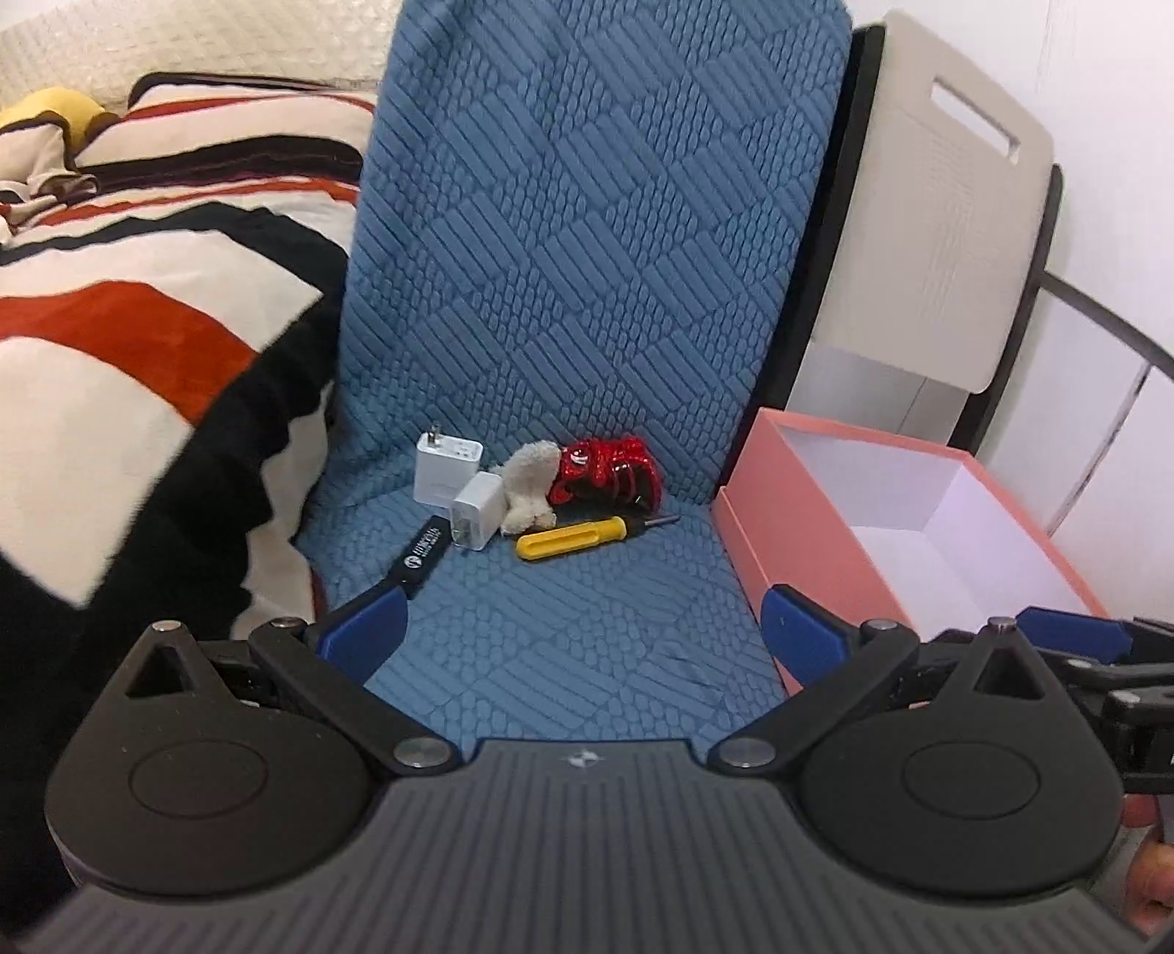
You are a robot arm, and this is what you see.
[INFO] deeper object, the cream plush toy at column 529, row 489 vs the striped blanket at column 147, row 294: cream plush toy
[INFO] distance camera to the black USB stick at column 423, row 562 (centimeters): 37.8
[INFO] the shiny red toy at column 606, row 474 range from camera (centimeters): 45.1
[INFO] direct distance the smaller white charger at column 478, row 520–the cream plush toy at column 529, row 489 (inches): 2.0
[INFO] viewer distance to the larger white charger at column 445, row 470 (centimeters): 42.7
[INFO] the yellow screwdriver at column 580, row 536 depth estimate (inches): 17.1
